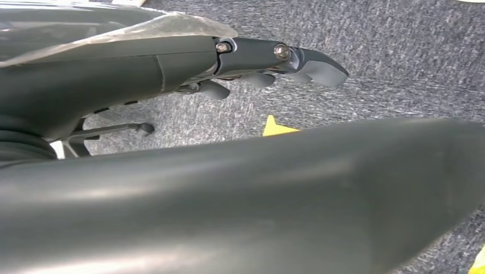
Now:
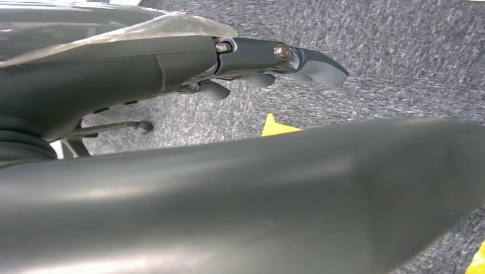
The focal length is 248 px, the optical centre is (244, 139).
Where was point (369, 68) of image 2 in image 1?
[369, 70]
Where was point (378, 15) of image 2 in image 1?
[378, 17]
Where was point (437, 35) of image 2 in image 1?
[436, 36]
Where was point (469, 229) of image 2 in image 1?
[471, 230]
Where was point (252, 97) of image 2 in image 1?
[252, 99]
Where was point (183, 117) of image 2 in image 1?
[184, 119]
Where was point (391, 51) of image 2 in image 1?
[391, 52]
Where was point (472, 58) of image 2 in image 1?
[471, 59]
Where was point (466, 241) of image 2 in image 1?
[468, 242]
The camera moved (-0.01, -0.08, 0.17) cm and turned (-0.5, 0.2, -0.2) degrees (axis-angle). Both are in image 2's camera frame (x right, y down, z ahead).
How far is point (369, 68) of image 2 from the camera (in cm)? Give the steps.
Match in image 1: (369, 70)
Lens distortion: small
Without the rotation = (369, 70) rotated by (0.5, -0.2, 0.2) degrees = (368, 68)
Shift in x = 368 − 369 = -1 px, too small to triangulate
Estimated depth ≈ 44.3 cm
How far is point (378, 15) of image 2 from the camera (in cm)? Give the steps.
Match in image 1: (378, 17)
Lens distortion: small
Without the rotation = (378, 17) rotated by (0.5, -0.2, 0.2) degrees = (378, 15)
Shift in x = 378 − 378 = 0 px, too small to triangulate
Estimated depth ≈ 41.0 cm
